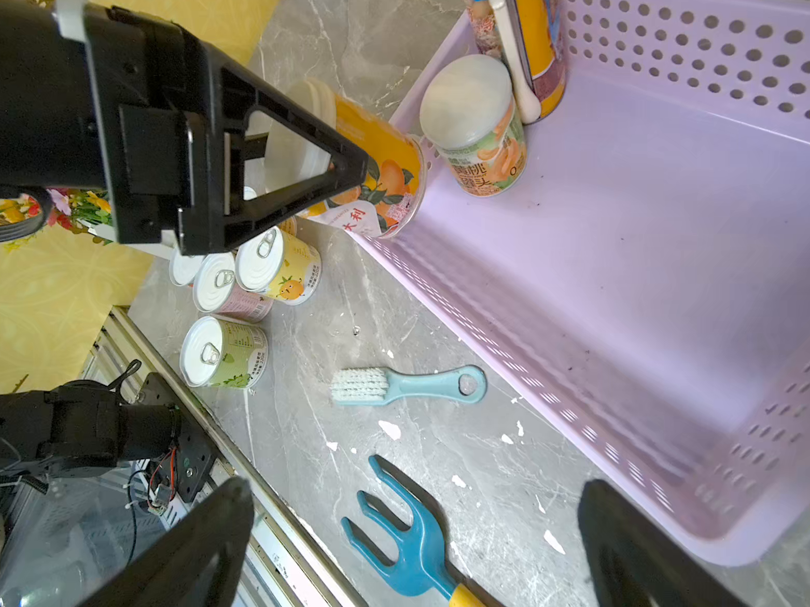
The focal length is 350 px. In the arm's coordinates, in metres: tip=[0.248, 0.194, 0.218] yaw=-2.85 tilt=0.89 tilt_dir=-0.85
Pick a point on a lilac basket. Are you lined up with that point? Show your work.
Lilac basket: at (669, 286)
Going straight down, the gripper lands at: (531, 450)
Error right in the image ≈ 0.110 m
Error up in the image ≈ 0.109 m
Image right, in the arm's axes = (cos(yaw), sin(yaw)) = (cos(-2.85), sin(-2.85)) = (-0.958, -0.287)
Image up, in the arm's axes = (-sin(yaw), cos(yaw)) = (0.287, -0.958)
Move = error right · image right + error up · image up = 0.110 · (-0.958, -0.287) + 0.109 · (0.287, -0.958) = (-0.074, -0.136) m
New position = tip + move = (0.248, 0.194) + (-0.074, -0.136) = (0.174, 0.058) m
Distance to move = √((-0.074)² + (-0.136)²) = 0.155 m
Lined up (within 0.02 m)? 0.155 ≥ 0.02, so no
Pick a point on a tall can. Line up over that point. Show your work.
Tall can: at (372, 210)
Going straight down, the gripper lands at: (531, 450)
Error right in the image ≈ -0.052 m
Error up in the image ≈ 0.127 m
Image right, in the arm's axes = (cos(yaw), sin(yaw)) = (cos(-2.85), sin(-2.85)) = (-0.958, -0.287)
Image up, in the arm's axes = (-sin(yaw), cos(yaw)) = (0.287, -0.958)
Move = error right · image right + error up · image up = -0.052 · (-0.958, -0.287) + 0.127 · (0.287, -0.958) = (0.086, -0.107) m
New position = tip + move = (0.248, 0.194) + (0.086, -0.107) = (0.334, 0.087) m
Distance to move = √(0.086² + (-0.107)²) = 0.137 m
Lined up to begin with (within 0.02 m)? 0.137 ≥ 0.02, so no
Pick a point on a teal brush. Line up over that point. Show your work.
Teal brush: at (372, 385)
Going straight down, the gripper lands at: (531, 450)
Error right in the image ≈ -0.140 m
Error up in the image ≈ 0.050 m
Image right, in the arm's axes = (cos(yaw), sin(yaw)) = (cos(-2.85), sin(-2.85)) = (-0.958, -0.287)
Image up, in the arm's axes = (-sin(yaw), cos(yaw)) = (0.287, -0.958)
Move = error right · image right + error up · image up = -0.140 · (-0.958, -0.287) + 0.050 · (0.287, -0.958) = (0.148, -0.008) m
New position = tip + move = (0.248, 0.194) + (0.148, -0.008) = (0.396, 0.186) m
Distance to move = √(0.148² + (-0.008)²) = 0.148 m
Lined up to begin with (within 0.02 m)? 0.148 ≥ 0.02, so no
